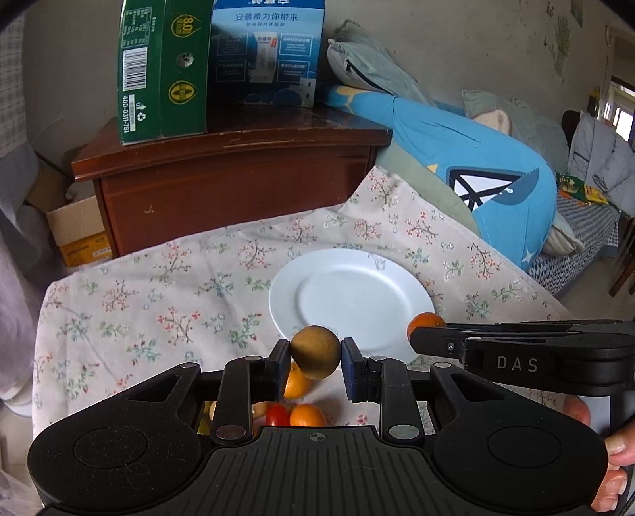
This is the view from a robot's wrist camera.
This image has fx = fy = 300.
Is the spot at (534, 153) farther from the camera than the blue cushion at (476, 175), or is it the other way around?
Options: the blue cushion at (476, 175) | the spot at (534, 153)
the blue cushion at (476, 175)
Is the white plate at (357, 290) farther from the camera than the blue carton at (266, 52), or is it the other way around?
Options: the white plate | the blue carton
the blue carton
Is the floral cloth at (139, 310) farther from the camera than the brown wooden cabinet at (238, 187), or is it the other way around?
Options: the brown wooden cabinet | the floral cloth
the brown wooden cabinet
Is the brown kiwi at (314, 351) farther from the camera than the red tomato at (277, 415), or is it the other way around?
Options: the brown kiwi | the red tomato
the red tomato
